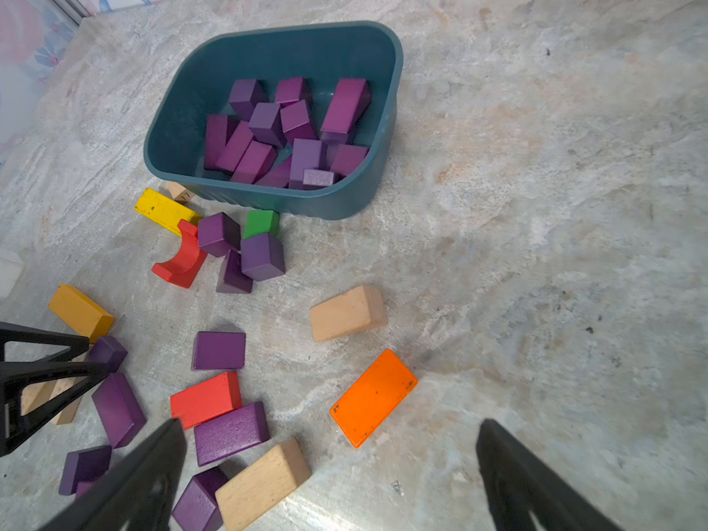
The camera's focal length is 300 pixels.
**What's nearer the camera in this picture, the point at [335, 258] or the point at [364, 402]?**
the point at [364, 402]

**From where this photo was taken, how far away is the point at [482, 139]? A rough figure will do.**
29 cm

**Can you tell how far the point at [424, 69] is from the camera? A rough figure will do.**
33 cm

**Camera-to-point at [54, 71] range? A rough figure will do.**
57 cm

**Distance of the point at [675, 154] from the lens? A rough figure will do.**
25 cm

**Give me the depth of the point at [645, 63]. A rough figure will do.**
27 cm

